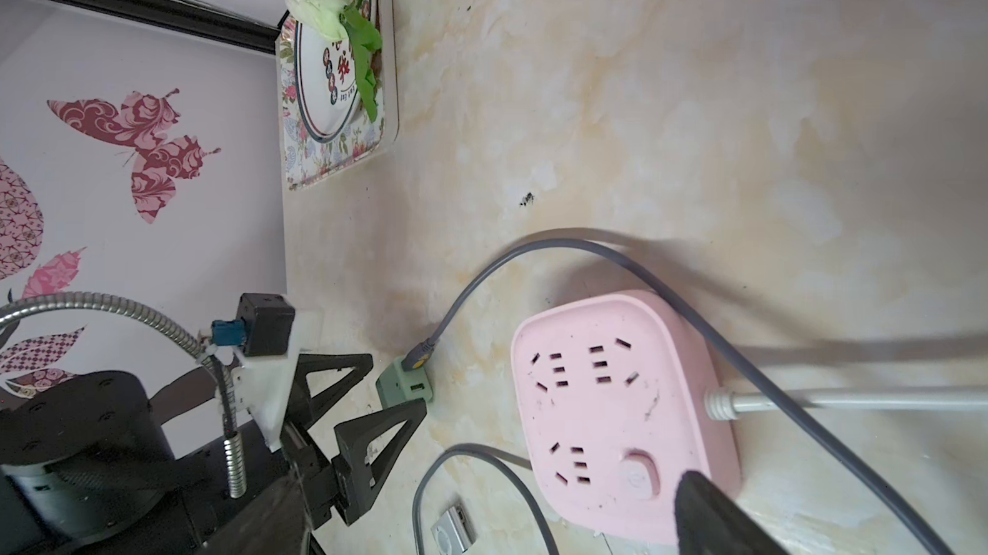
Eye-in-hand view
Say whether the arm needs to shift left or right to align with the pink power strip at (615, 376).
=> Right
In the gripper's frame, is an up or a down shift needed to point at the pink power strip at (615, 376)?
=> Down
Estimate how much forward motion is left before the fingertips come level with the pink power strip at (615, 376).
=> 8.1 cm
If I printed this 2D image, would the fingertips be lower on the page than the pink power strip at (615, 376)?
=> Yes
